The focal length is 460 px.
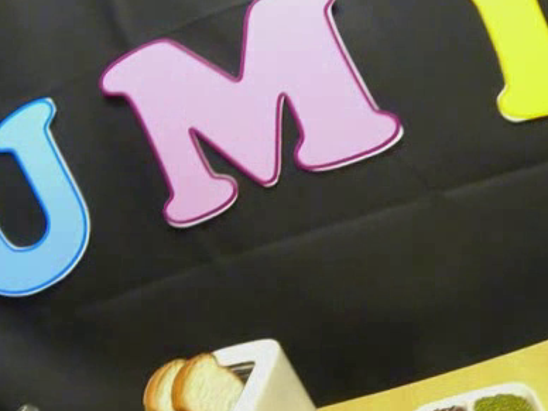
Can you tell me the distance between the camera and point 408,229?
0.646 meters

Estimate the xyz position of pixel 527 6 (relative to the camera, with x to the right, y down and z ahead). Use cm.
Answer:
(38.6, -39.4, 57.7)

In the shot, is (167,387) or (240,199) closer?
(167,387)

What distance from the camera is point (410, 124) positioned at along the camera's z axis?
62.4 centimetres

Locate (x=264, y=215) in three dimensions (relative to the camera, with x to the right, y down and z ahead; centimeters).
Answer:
(-1.3, 1.6, 65.9)

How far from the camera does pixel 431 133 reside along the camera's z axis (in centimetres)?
62.4

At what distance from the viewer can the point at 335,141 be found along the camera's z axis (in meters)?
0.636

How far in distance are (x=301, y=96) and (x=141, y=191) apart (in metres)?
0.281

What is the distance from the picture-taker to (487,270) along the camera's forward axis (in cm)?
64.4

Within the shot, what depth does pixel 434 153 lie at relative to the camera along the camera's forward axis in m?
0.627

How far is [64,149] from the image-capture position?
2.198ft

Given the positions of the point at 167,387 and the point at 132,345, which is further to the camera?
the point at 132,345

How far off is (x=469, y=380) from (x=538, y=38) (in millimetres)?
603

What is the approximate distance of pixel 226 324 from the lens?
0.688m

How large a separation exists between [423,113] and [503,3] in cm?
26.9

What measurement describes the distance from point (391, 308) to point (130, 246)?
423 mm

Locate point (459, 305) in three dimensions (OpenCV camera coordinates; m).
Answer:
(0.295, 0.171, 0.655)

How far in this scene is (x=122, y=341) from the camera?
70.7 cm

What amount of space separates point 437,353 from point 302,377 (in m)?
0.230

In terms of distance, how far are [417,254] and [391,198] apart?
10.5cm

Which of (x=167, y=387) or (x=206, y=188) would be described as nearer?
(x=167, y=387)
